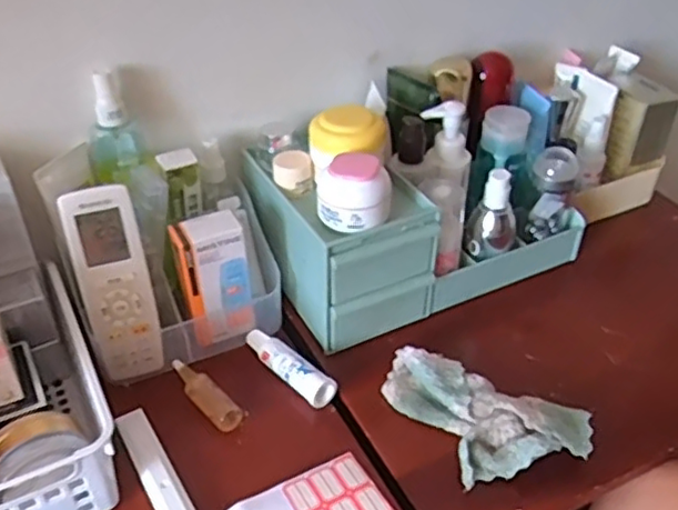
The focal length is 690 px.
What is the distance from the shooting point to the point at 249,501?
481 millimetres

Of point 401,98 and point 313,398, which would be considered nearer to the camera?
point 313,398

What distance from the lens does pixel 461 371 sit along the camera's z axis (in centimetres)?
55.7

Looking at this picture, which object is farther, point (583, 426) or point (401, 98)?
point (401, 98)

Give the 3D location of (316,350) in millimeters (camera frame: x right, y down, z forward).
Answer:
(-19, 84, 608)

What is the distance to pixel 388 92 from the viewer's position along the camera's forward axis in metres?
0.682

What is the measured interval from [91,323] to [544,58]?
55.0 centimetres

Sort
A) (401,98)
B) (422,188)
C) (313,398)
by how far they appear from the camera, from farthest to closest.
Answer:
1. (401,98)
2. (422,188)
3. (313,398)

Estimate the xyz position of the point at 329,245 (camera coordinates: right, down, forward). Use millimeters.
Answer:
(-8, -8, 543)

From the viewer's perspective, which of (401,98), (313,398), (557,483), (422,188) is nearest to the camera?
(557,483)

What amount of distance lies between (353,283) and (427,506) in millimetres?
179

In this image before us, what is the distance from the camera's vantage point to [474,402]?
1.721ft

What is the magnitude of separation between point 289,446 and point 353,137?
0.253 metres

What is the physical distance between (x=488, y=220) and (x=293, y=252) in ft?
0.595

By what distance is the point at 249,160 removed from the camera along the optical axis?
0.641 metres

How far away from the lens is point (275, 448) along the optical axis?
0.534 metres

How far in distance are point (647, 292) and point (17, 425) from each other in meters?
0.656

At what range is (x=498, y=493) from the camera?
49.3cm

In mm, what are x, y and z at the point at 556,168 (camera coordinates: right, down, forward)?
(207, -82, 663)

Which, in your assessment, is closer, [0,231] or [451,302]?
[0,231]

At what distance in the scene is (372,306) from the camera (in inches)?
23.38

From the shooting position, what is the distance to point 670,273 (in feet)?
2.508

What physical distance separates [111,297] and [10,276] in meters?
0.087
